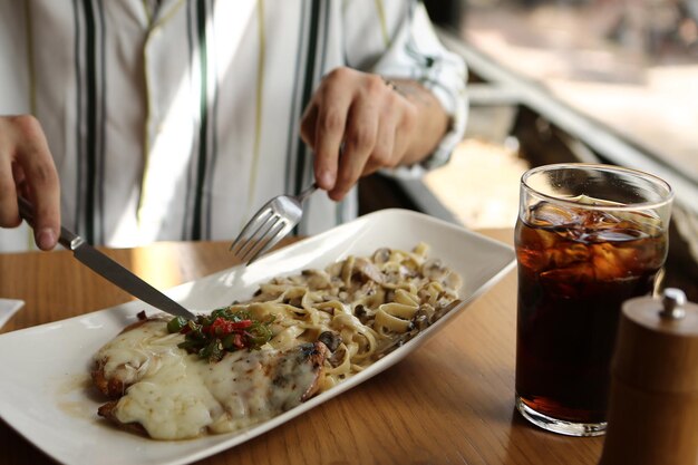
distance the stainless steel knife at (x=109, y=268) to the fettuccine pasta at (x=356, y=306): 15.4 centimetres
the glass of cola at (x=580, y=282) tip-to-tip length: 14.1 centimetres
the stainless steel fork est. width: 2.4 centimetres
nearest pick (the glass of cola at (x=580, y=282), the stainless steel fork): The glass of cola
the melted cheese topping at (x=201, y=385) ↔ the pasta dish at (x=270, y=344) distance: 5.4 centimetres
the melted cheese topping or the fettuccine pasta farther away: The fettuccine pasta
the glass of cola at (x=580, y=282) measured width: 7.0 centimetres
